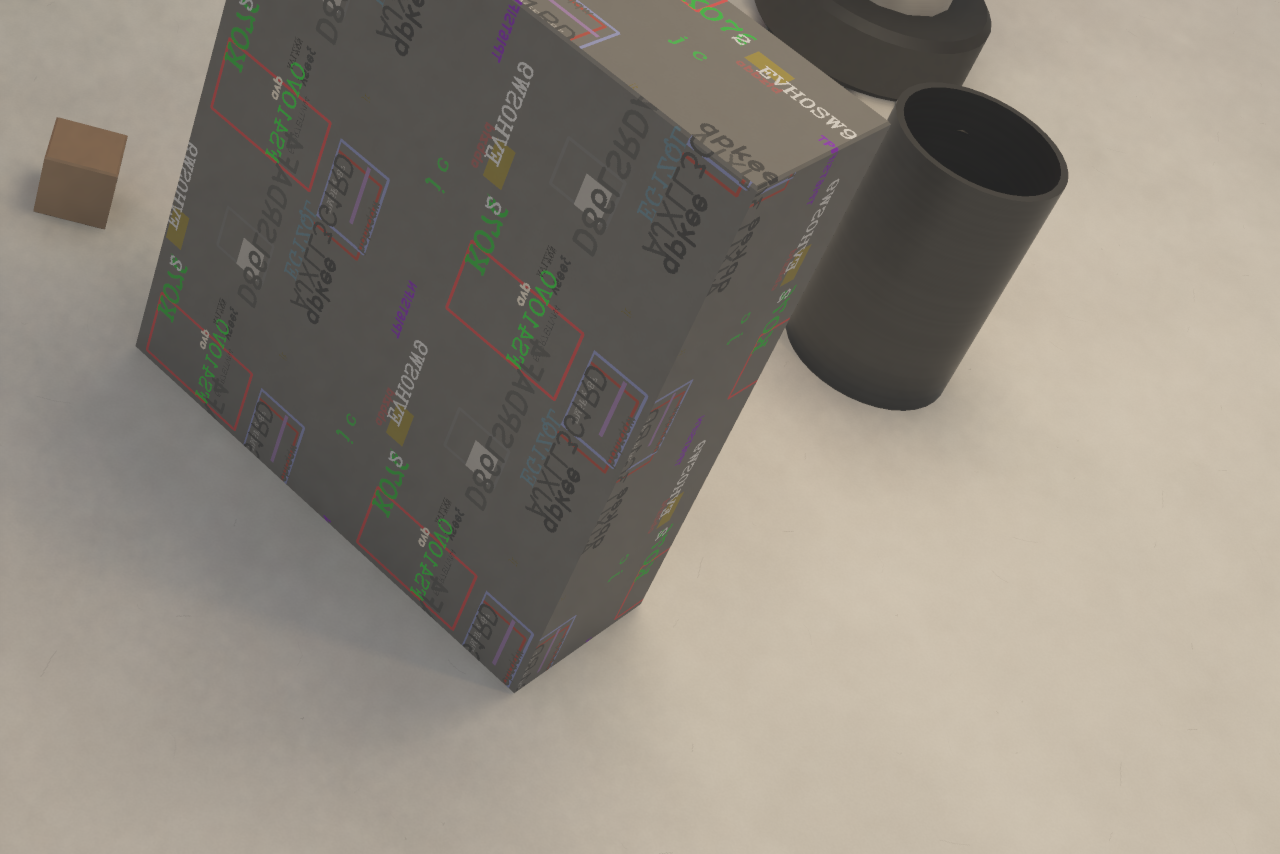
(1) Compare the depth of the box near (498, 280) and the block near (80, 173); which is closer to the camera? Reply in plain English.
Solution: Comparing the box near (498, 280) with the block near (80, 173), the nearer to the camera is the box.
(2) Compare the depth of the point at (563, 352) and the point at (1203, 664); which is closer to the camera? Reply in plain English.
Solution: Comparing the point at (563, 352) with the point at (1203, 664), the nearer to the camera is the point at (563, 352).
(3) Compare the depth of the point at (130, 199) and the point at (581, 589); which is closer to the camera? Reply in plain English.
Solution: Comparing the point at (130, 199) with the point at (581, 589), the nearer to the camera is the point at (581, 589).
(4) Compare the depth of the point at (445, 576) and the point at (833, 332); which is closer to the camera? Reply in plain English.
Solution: Comparing the point at (445, 576) with the point at (833, 332), the nearer to the camera is the point at (445, 576).
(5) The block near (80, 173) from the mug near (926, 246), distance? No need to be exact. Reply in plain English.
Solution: Straight-line distance, the block near (80, 173) to the mug near (926, 246): 30 cm.
